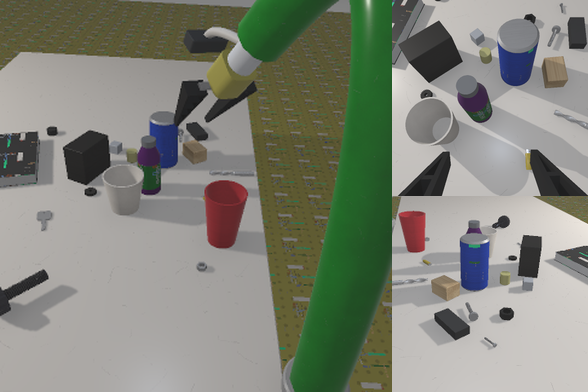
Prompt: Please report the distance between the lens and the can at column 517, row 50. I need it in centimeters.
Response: 25.7

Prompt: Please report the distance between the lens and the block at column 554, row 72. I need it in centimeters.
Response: 33.1

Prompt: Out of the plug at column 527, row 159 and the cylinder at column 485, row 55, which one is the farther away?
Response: cylinder

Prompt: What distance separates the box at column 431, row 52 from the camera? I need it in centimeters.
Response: 32.9

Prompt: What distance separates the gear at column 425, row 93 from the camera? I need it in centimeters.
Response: 37.7

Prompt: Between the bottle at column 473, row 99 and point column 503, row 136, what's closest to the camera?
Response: bottle at column 473, row 99

